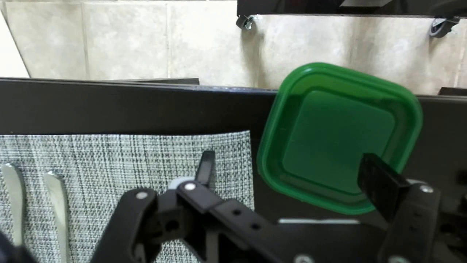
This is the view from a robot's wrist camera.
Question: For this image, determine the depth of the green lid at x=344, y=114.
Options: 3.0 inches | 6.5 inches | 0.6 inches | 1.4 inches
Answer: 6.5 inches

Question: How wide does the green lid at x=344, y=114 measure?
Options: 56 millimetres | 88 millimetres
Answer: 88 millimetres

